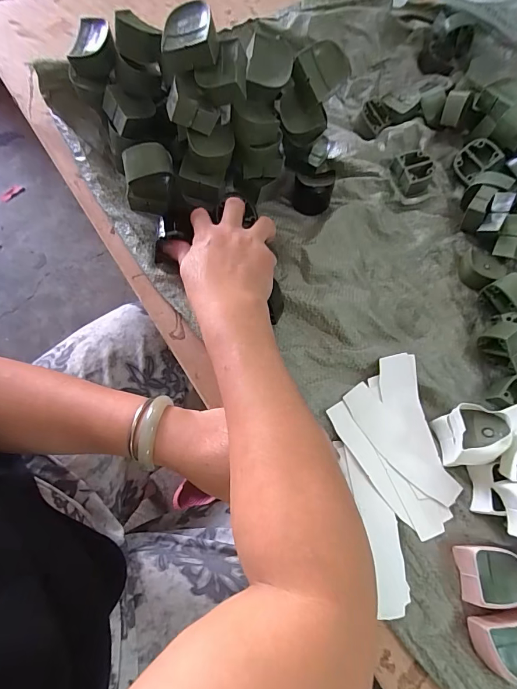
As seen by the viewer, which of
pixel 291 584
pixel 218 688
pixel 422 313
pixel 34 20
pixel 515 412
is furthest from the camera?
pixel 34 20

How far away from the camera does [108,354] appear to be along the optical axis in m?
0.51

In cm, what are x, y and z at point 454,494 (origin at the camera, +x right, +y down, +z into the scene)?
(18.1, 14.5, 37.1)

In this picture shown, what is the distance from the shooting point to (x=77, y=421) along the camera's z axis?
340 mm

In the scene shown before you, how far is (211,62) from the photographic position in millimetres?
382

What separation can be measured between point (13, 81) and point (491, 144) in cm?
61.4

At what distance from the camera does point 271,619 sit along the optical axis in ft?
0.60

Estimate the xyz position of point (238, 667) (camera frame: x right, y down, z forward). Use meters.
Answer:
(-0.010, 0.143, 0.158)

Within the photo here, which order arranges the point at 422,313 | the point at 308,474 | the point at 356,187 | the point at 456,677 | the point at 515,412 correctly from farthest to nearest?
the point at 356,187 → the point at 422,313 → the point at 515,412 → the point at 456,677 → the point at 308,474

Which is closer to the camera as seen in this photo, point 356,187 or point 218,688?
point 218,688

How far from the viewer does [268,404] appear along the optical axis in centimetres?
27.1

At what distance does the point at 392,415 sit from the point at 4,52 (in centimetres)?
68.6

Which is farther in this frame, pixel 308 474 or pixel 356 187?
pixel 356 187

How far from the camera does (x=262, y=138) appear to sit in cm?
42.1

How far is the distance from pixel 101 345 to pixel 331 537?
0.41 metres

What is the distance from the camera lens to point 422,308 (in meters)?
0.45

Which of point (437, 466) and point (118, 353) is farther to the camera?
point (118, 353)

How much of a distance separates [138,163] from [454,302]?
0.36m

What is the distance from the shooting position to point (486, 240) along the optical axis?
1.602ft

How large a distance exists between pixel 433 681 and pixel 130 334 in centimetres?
48.2

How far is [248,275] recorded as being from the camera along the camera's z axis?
0.35 meters

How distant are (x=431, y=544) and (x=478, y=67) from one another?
651 mm

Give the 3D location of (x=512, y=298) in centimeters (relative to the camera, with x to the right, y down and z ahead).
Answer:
(25.7, -4.1, 43.0)
